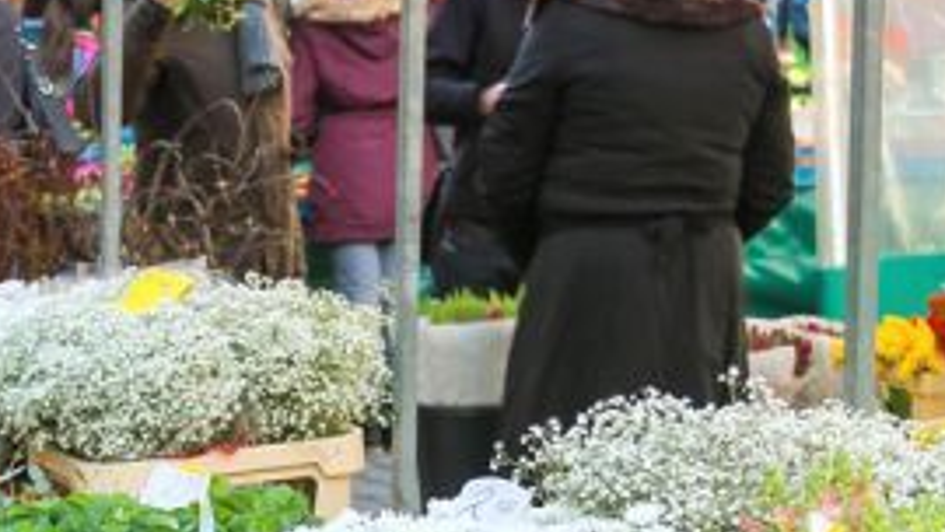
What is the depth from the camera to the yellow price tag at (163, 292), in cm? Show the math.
Edge pixels: (121, 307), (193, 276)
Physical size parallel to the image plane ~ 12.6 cm
Size in the image = sqrt((193 - 121)**2 + (307 - 276)**2) = 78 px
Focal length ~ 2910 px
Depth = focal length * physical size / size in the image = 2910 * 12.6 / 78 = 470.1 cm
